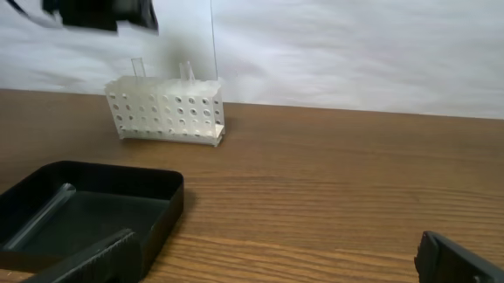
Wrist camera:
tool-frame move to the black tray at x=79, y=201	left: 0.25 m; down: 0.14 m; forward: 0.21 m
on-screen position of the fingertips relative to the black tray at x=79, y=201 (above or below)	below
